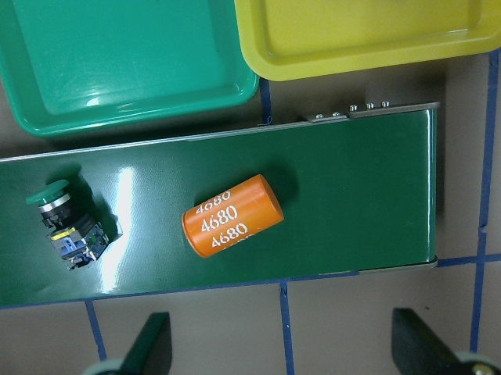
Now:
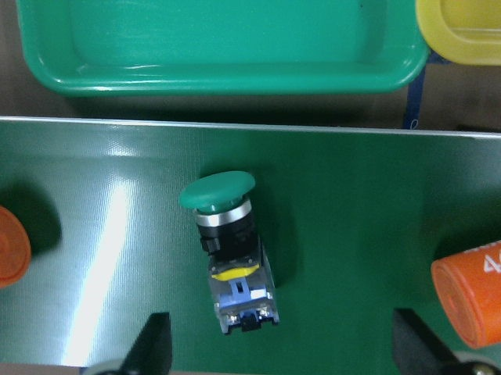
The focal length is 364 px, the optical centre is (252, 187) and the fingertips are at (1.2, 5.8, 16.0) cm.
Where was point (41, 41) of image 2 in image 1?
[23, 107]
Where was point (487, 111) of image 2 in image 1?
[316, 103]
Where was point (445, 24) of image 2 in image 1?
[261, 59]
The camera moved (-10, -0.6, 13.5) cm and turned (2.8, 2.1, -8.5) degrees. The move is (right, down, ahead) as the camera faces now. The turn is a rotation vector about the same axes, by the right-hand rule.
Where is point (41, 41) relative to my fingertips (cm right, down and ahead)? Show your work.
Same point in image 1: (23, 107)
Lens distortion: small
Corrected for the turn = (23, 107) rotated by (-2.8, -2.1, 8.5) degrees = (20, 90)
Shift in y = 90 − 41 = 49 px
Pixels from centre = 90 − 187 = -97 px
Depth = (focal length × move down − pixels from centre × move ahead) ÷ shift = (364 × (-0.6) − (-97) × 13.5) ÷ 49 = (-218.4 − (-1309.5)) ÷ 49 = 1091.1 ÷ 49 = 22.3 cm
Right of the camera = (x − centre x) × depth ÷ focal length = (41 − 252) × 22.3 ÷ 364 = -12.9 cm
Down from the camera = (y − centre y) × depth ÷ focal length = (41 − 187) × 22.3 ÷ 364 = -8.9 cm
From the fingertips = (right, down, depth) − fingertips = (-12.9, -8.9, 22.3) − (1.2, 5.8, 16.0) = (-14.1, -14.7, 6.3) cm
Between the fingers? no
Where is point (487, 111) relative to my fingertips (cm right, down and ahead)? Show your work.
Same point in image 1: (316, 103)
Lens distortion: small
Corrected for the turn = (316, 103) rotated by (-2.8, -2.1, 8.5) degrees = (312, 131)
Shift in x = 312 − 487 = -175 px
Pixels from centre = 312 − 252 = 60 px
Depth = (focal length × move right − pixels from centre × move ahead) ÷ shift = (364 × (-10) − 60 × 13.5) ÷ (-175) = (-3640 − 810) ÷ (-175) = -4450 ÷ (-175) = 25.4 cm
Right of the camera = (x − centre x) × depth ÷ focal length = (487 − 252) × 25.4 ÷ 364 = 16.4 cm
Down from the camera = (y − centre y) × depth ÷ focal length = (111 − 187) × 25.4 ÷ 364 = -5.3 cm
From the fingertips = (right, down, depth) − fingertips = (16.4, -5.3, 25.4) − (1.2, 5.8, 16.0) = (15.2, -11.1, 9.4) cm
Between the fingers? no
